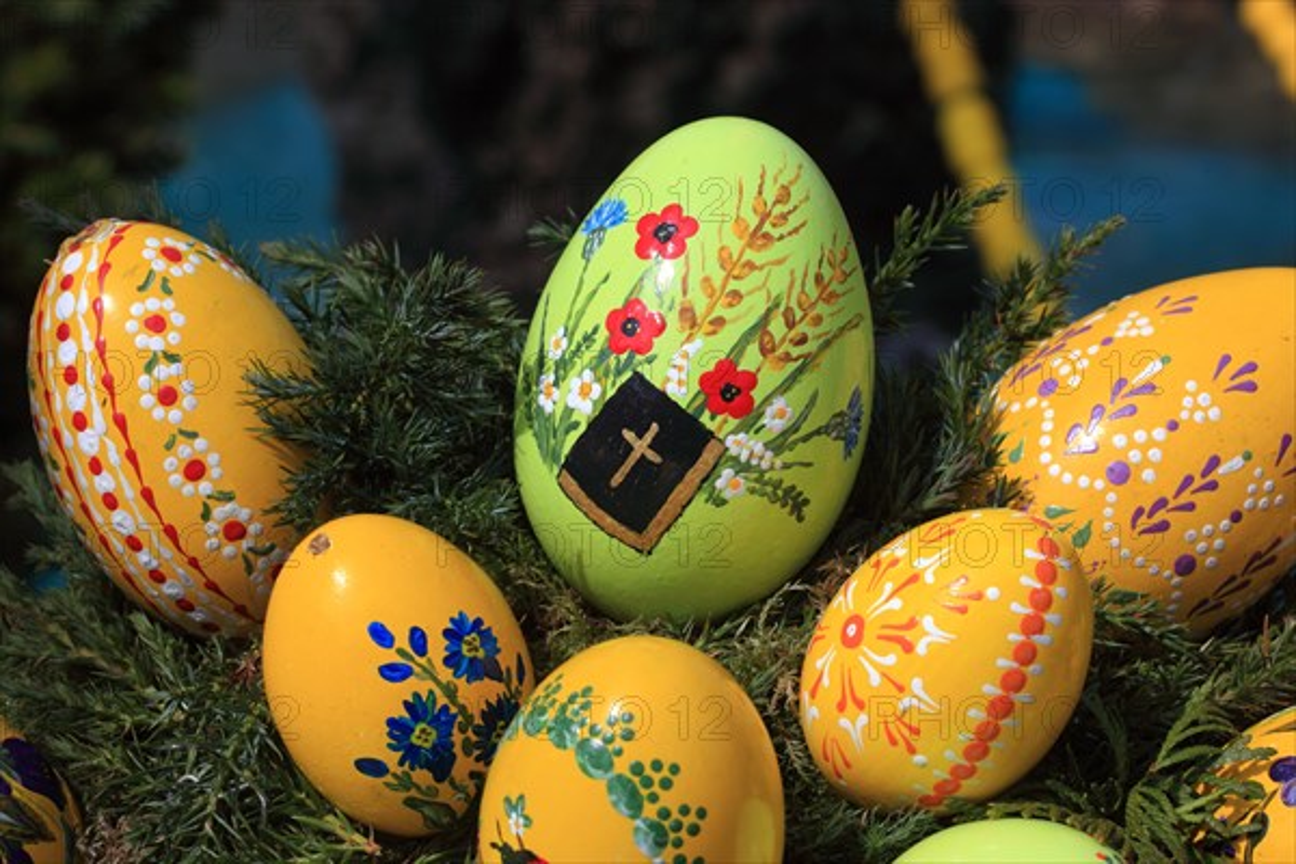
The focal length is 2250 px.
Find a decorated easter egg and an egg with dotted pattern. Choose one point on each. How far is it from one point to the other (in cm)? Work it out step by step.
Decorated easter egg: at (696, 376), depth ≈ 39.0 cm
Egg with dotted pattern: at (163, 420), depth ≈ 39.7 cm
Gap in the image plane ≈ 9.4 cm
Depth gap = 39.7 - 39.0 = 0.7 cm
Straight-line distance = √(gap in the image plane² + depth gap²) = √(9.4² + 0.7²) = 9.4 cm
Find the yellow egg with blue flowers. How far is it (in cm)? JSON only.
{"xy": [392, 670], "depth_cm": 36.9}
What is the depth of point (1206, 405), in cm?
39.5
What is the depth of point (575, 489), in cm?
40.0
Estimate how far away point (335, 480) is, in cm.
40.8
